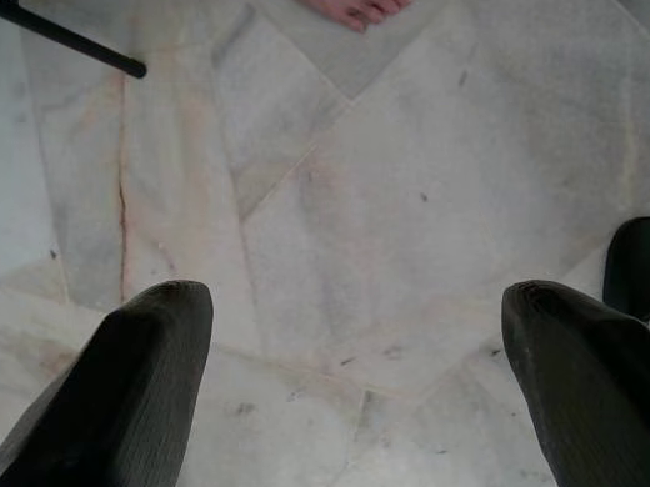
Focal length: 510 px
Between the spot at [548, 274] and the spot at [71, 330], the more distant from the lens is the spot at [71, 330].
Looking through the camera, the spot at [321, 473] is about 26.0 inches away.
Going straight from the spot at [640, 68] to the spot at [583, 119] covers 3.1 inches.
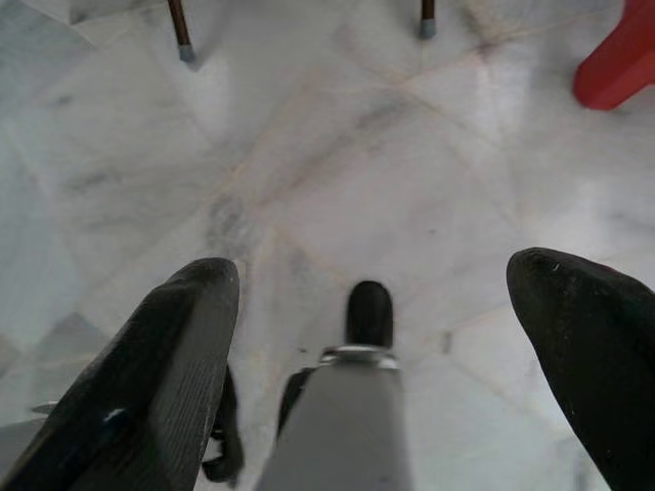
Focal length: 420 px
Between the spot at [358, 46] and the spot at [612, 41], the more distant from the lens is the spot at [358, 46].
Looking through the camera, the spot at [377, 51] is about 26.6 inches away.
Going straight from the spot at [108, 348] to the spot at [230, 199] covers 25.6 inches.
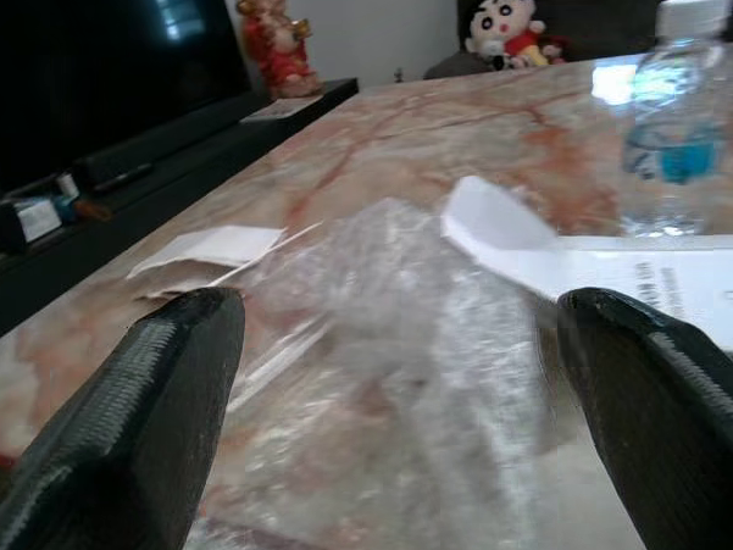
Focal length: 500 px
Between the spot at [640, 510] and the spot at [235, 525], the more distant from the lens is the spot at [235, 525].
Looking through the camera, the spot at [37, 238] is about 40.5 inches away.
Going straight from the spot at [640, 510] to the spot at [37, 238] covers 47.7 inches.
